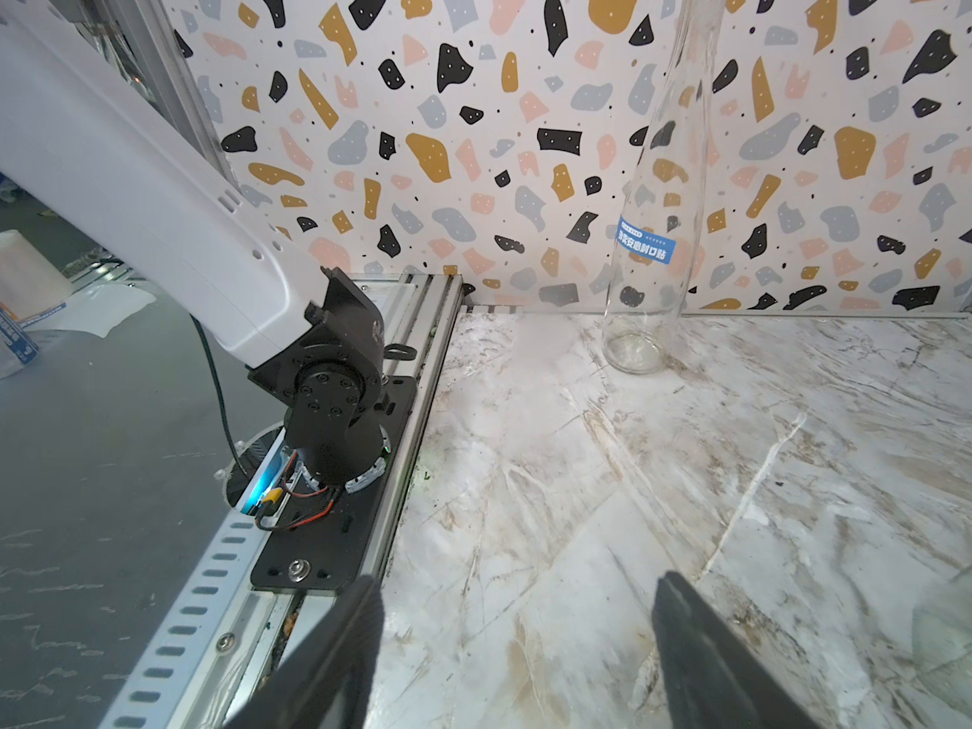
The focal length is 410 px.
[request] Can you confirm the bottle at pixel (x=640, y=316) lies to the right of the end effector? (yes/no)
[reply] yes
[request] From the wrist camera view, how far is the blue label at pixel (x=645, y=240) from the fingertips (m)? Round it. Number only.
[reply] 0.31
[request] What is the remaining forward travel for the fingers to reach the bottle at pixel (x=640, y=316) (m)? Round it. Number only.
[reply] 0.30
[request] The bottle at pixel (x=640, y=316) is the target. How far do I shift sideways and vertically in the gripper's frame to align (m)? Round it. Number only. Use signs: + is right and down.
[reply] 0.11, 0.05
